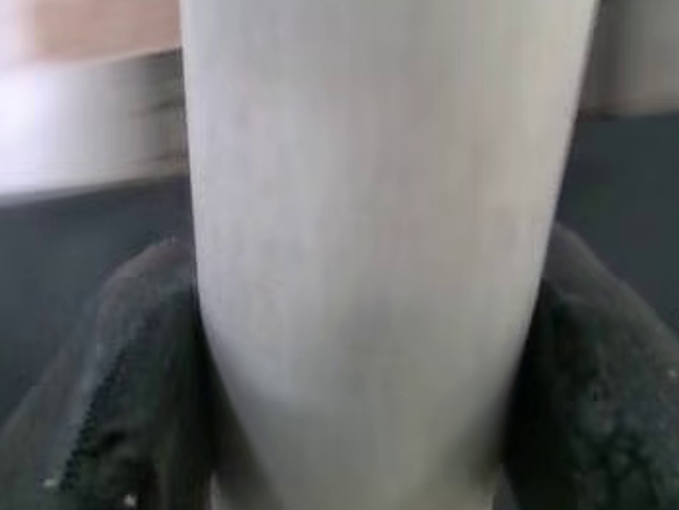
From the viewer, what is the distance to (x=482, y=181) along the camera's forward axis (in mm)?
60

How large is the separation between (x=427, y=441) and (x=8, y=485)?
0.118 feet

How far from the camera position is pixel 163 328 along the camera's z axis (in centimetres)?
6.8

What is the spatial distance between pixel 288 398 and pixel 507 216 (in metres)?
0.025

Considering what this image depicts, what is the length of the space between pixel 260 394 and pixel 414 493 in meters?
0.019

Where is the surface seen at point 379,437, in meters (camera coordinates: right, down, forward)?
(0.003, 0.016, 0.073)

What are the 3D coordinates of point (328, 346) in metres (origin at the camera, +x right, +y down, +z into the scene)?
(-0.001, 0.007, 0.066)

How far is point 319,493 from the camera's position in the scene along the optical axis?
0.077 m

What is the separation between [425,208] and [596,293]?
0.020 metres

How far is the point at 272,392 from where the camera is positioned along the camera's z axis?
0.070m

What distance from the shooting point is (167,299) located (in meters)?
0.071

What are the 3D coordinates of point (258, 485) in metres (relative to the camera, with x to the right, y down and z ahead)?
(-0.008, 0.022, 0.077)

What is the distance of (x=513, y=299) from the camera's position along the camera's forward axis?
0.069m

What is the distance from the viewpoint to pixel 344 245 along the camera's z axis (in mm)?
61

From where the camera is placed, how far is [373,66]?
0.181ft

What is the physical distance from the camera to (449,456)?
0.077 meters
